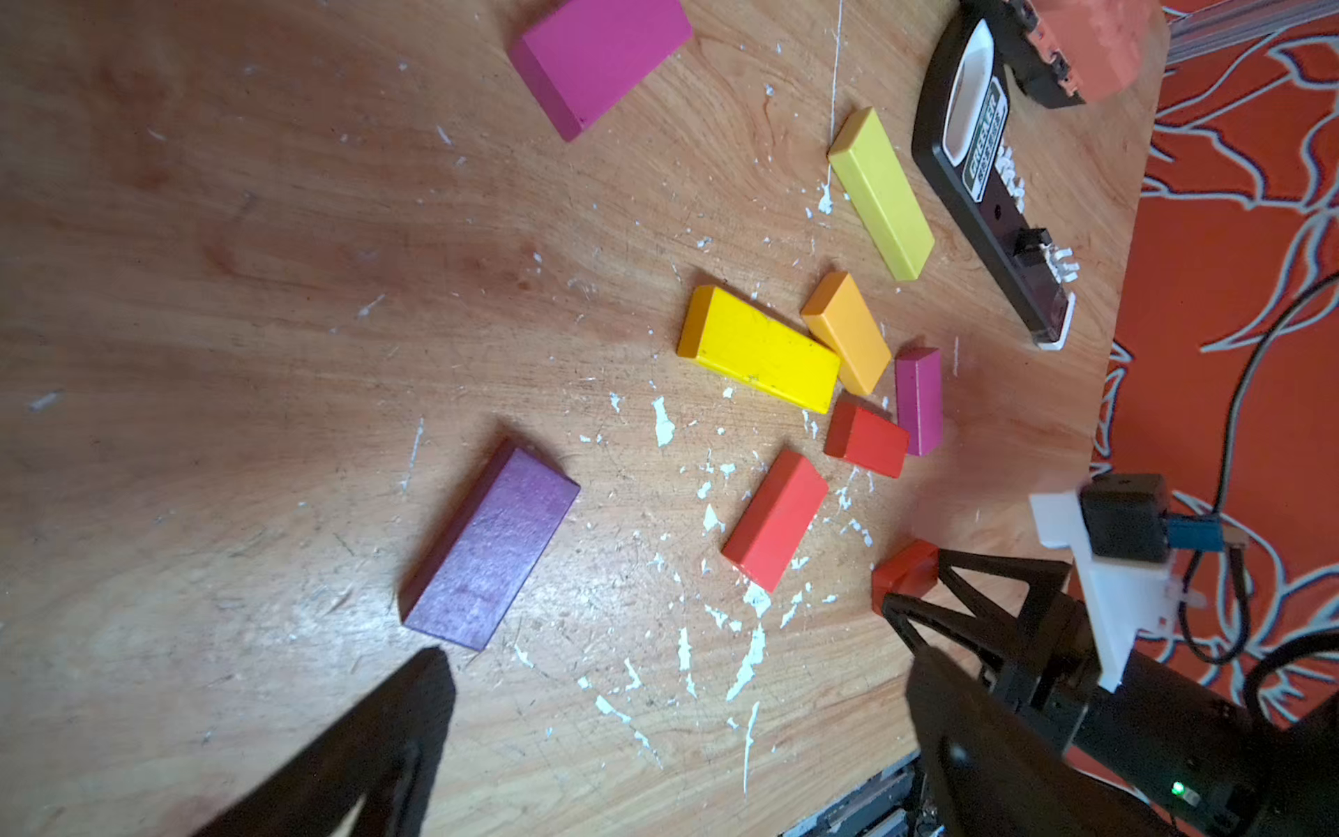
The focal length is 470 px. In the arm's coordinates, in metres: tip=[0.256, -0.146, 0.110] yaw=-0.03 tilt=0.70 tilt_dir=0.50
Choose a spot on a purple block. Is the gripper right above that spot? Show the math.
Purple block: pixel (492, 543)
Where the gripper would land: (539, 538)
Gap right in the picture: about -0.015 m
Gap up in the picture: about 0.003 m
Picture right, in the arm's axes = (cos(yaw), sin(yaw)) = (cos(-0.03), sin(-0.03)) = (1.000, -0.030)
Picture up, in the arm's axes = (-sin(yaw), cos(yaw)) = (0.030, 1.000)
Move = gap right * picture right + gap up * picture up = -0.015 * (1.000, -0.030) + 0.003 * (0.030, 1.000) = (-0.015, 0.003) m
Target = tip + move = (0.256, -0.146) + (-0.015, 0.003) = (0.241, -0.143) m
Length of the move = sqrt((-0.015)^2 + 0.003^2) = 0.015 m
Lined up (within 0.02 m)? 0.015 < 0.02, so yes
